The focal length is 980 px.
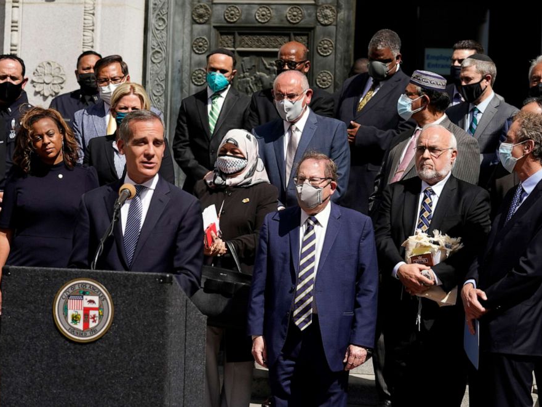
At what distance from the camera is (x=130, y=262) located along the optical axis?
4898 millimetres

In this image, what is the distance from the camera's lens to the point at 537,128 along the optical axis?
18.1 feet

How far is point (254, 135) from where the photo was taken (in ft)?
24.2

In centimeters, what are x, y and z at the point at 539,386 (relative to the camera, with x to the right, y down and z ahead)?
(162, 110, 588)

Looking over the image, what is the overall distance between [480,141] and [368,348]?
2.25 metres

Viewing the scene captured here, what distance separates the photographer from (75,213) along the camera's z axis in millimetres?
6310

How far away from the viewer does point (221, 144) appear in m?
6.62

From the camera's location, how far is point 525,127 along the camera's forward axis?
5.54m

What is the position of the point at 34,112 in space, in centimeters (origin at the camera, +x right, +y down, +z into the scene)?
(-153, -59, 636)

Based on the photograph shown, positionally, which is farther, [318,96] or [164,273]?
[318,96]

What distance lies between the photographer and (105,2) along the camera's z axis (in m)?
10.0

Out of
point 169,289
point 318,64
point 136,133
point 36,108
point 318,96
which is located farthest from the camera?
point 318,64

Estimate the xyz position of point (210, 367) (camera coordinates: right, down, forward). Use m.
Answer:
(-0.40, 1.08, 6.46)

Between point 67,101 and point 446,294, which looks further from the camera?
point 67,101

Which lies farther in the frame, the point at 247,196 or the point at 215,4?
the point at 215,4

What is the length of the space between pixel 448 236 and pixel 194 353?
6.94 ft

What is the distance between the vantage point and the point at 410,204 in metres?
6.07

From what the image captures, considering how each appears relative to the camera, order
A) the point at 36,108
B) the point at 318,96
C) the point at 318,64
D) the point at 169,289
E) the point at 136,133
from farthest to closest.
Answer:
the point at 318,64
the point at 318,96
the point at 36,108
the point at 136,133
the point at 169,289

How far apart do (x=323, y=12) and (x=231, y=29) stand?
0.99 m

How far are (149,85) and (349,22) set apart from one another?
2.20 m

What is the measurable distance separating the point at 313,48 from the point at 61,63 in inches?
102

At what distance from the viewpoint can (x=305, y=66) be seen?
827cm

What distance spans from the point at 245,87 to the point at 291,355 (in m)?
5.02
